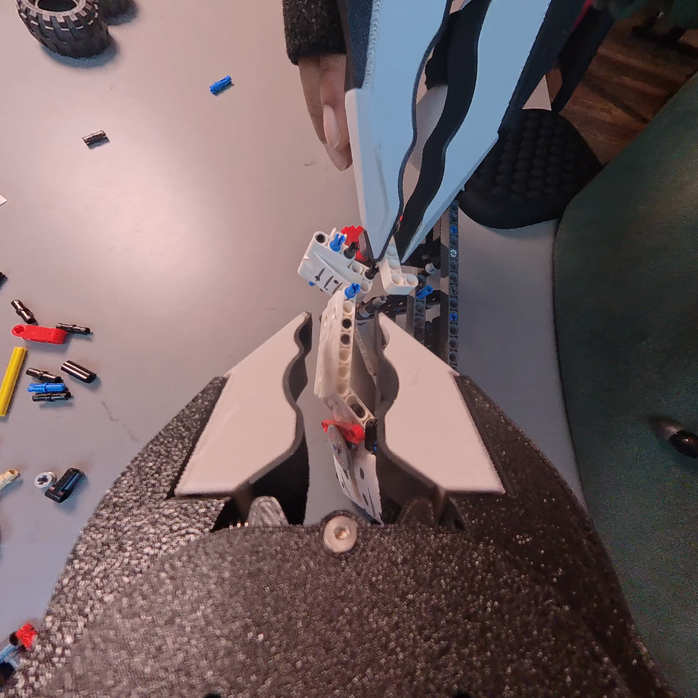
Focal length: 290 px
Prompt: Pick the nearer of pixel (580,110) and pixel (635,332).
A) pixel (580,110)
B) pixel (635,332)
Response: B) pixel (635,332)

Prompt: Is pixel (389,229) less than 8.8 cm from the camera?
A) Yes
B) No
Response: B) No

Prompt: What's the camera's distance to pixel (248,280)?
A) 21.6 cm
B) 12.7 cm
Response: A) 21.6 cm

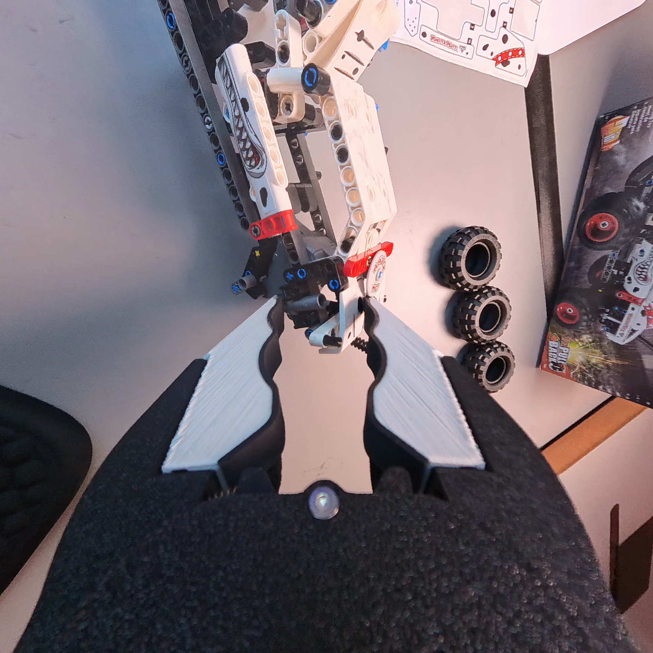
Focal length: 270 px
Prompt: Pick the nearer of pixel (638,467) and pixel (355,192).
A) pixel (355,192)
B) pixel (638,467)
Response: A) pixel (355,192)

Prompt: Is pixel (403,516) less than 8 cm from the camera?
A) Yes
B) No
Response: A) Yes

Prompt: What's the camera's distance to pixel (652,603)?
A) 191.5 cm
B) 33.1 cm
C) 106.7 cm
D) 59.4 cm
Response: D) 59.4 cm

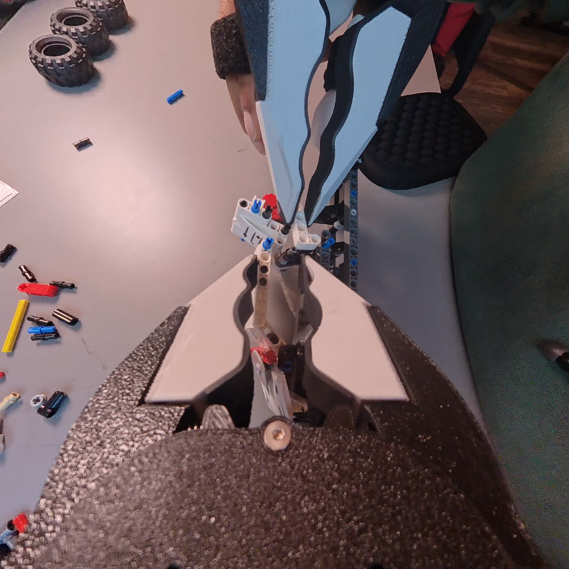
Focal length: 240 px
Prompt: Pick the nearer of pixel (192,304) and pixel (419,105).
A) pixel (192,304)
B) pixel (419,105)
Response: A) pixel (192,304)

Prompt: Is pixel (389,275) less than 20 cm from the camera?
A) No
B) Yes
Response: A) No

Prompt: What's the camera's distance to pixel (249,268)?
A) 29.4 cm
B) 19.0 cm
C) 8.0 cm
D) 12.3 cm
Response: D) 12.3 cm

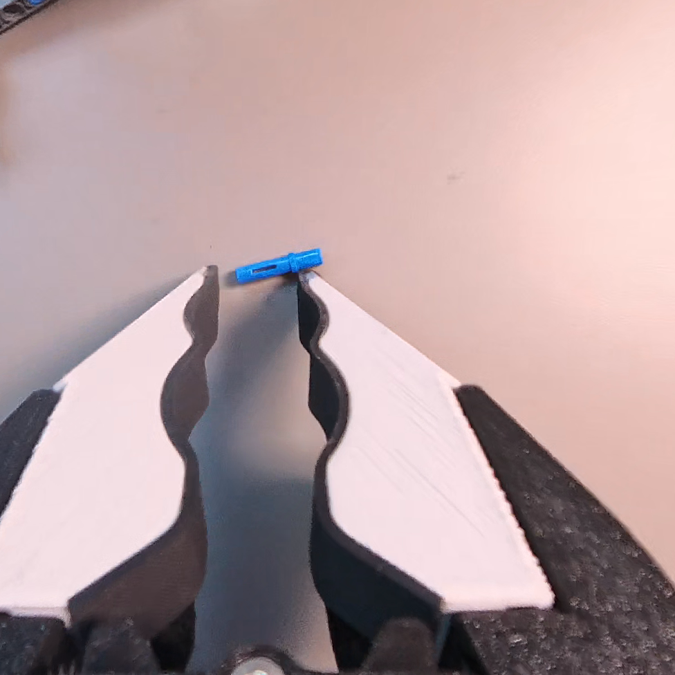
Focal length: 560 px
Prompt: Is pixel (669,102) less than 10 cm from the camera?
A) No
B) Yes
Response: A) No

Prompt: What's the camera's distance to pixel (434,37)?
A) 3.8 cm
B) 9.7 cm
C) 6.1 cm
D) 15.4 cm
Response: D) 15.4 cm

